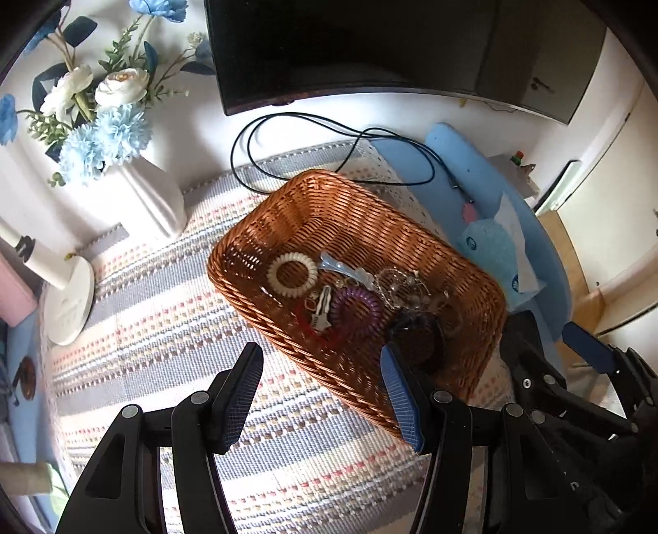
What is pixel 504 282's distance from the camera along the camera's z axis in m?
0.266

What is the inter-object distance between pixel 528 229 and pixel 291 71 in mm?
379

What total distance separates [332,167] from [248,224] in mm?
202

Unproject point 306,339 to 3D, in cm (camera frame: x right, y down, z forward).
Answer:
(-1.7, 5.6, 23.7)

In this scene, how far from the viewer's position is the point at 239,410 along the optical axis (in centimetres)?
8.1

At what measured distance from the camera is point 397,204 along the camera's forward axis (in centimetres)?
35.8

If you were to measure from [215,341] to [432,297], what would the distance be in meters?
0.253

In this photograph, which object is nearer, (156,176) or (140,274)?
(156,176)

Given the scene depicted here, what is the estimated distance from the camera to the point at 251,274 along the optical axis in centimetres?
28.2

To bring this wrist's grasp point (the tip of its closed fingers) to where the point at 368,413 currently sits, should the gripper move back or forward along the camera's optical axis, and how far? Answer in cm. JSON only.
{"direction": "forward", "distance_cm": 5.6}

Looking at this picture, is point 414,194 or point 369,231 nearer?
point 369,231

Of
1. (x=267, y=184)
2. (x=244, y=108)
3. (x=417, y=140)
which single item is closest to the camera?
(x=244, y=108)

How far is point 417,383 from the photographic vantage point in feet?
0.278

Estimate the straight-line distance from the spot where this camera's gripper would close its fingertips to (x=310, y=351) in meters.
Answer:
0.089

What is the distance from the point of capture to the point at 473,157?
0.337 metres

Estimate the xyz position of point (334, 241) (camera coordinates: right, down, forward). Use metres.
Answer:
(0.013, -0.048, 0.309)

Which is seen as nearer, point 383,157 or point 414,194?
point 414,194

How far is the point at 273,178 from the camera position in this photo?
0.367 m

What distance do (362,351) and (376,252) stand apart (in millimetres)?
124

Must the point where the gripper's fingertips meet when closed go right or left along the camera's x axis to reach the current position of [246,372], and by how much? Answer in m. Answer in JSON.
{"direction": "left", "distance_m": 0.031}

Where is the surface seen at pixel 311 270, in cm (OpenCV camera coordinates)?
(-1.4, -1.1, 27.9)

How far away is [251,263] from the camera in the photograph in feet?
0.922

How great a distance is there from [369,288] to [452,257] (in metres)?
0.101

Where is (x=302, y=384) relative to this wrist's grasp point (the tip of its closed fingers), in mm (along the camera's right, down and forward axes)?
(-23, 76, 125)

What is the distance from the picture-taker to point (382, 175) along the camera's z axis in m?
0.383

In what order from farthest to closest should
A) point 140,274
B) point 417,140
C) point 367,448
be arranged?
1. point 417,140
2. point 140,274
3. point 367,448

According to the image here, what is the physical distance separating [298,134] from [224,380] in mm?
401
